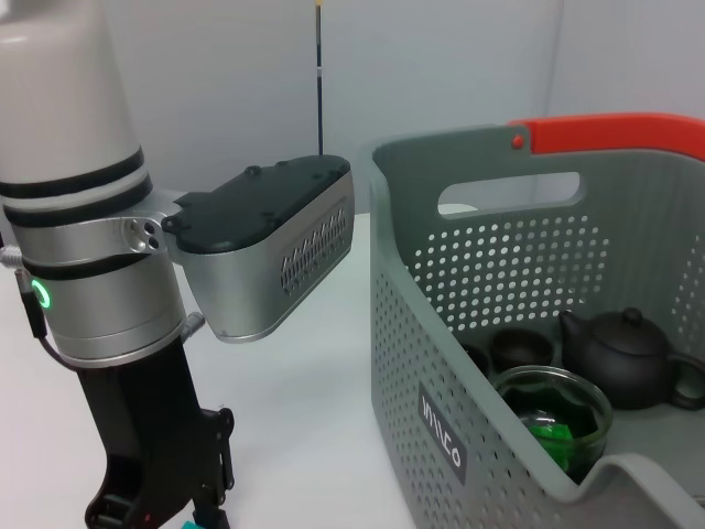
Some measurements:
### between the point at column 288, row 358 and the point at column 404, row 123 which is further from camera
The point at column 404, row 123

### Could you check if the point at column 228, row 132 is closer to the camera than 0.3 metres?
No

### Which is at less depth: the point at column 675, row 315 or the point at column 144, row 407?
The point at column 144, row 407

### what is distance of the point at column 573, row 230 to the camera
Approximately 0.507 metres

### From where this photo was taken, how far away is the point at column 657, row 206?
Approximately 0.495 metres

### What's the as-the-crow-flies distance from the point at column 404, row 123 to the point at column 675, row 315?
Approximately 0.471 metres

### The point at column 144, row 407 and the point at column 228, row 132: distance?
Approximately 0.578 metres

